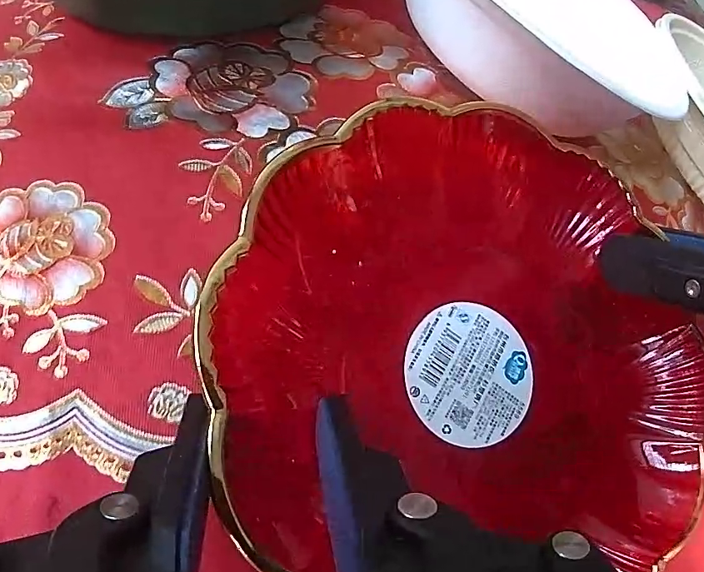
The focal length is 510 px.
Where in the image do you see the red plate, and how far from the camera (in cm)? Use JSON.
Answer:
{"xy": [436, 261], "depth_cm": 15.7}

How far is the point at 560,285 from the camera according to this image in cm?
16.5

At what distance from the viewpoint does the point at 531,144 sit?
15.7 centimetres

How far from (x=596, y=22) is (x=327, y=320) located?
0.216 metres

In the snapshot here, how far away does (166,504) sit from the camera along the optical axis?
0.247 ft

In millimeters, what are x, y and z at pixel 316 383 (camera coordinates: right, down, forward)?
(-9, 24, 126)

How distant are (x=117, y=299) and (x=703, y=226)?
0.270 metres

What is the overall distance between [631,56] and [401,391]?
200 mm

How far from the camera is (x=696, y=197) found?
228mm

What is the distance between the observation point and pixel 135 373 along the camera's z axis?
12.6 centimetres

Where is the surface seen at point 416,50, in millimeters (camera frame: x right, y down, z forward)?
(32, -105, 213)

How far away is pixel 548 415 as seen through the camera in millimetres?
148

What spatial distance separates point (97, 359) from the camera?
0.407 feet

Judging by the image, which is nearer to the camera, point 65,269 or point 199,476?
point 199,476

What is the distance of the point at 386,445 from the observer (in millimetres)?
131

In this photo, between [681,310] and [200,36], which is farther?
[200,36]

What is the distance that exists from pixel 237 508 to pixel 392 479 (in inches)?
1.30

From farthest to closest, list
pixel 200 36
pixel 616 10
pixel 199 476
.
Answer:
1. pixel 616 10
2. pixel 200 36
3. pixel 199 476
